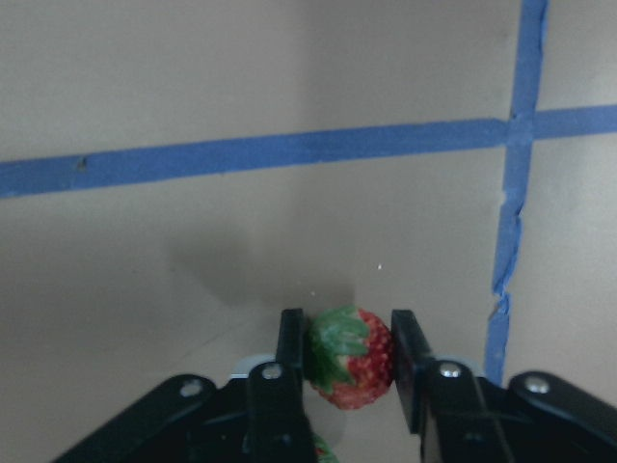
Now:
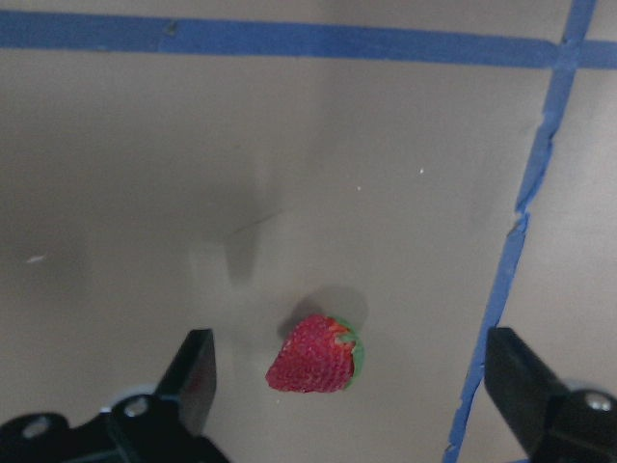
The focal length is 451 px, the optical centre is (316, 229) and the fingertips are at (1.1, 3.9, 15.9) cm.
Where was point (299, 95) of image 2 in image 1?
[229, 211]
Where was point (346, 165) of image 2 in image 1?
[294, 272]
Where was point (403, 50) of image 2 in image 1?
[336, 151]
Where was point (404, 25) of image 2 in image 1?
[332, 126]
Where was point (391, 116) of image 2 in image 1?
[335, 217]
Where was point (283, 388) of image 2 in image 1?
out of view
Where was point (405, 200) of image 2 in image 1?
[367, 298]
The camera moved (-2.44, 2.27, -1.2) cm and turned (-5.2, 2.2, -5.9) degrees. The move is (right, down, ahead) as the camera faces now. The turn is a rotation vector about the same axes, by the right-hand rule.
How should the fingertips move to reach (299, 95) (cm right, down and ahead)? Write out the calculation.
Same point in image 1: (229, 211)
Lens distortion: small
With the camera's turn undone = (229, 211) rotated by (5.2, -2.2, 5.9) degrees = (215, 160)
Disparity in x = 215 − 299 = -84 px
Pixels from centre = 215 − 316 = -101 px
Depth = (focal length × move right − pixels from centre × move ahead) / disparity = (451 × (-2.44) − (-101) × (-1.2)) / (-84) = (-1100.44 − 121.2) / (-84) = -1221.64 / (-84) = 14.5 cm
Right of the camera = (x − centre x) × depth / focal length = (299 − 316) × 14.5 / 451 = -0.5 cm
Down from the camera = (y − centre y) × depth / focal length = (95 − 229) × 14.5 / 451 = -4.3 cm
From the fingertips = (right, down, depth) − fingertips = (-0.5, -4.3, 14.5) − (1.1, 3.9, 15.9) = (-1.6, -8.2, -1.4) cm
If I closed now, would that point be between the fingertips? no
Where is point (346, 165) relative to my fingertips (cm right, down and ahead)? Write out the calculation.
Same point in image 1: (294, 272)
Lens distortion: small
With the camera's turn undone = (294, 272) rotated by (5.2, -2.2, 5.9) degrees = (275, 228)
Disparity in x = 275 − 346 = -71 px
Pixels from centre = 275 − 316 = -41 px
Depth = (focal length × move right − pixels from centre × move ahead) / disparity = (451 × (-2.44) − (-41) × (-1.2)) / (-71) = (-1100.44 − 49.2) / (-71) = -1149.64 / (-71) = 16.2 cm
Right of the camera = (x − centre x) × depth / focal length = (346 − 316) × 16.2 / 451 = 1.1 cm
Down from the camera = (y − centre y) × depth / focal length = (165 − 229) × 16.2 / 451 = -2.3 cm
From the fingertips = (right, down, depth) − fingertips = (1.1, -2.3, 16.2) − (1.1, 3.9, 15.9) = (0.0, -6.2, 0.3) cm
If I closed now, would that point be between the fingertips? no
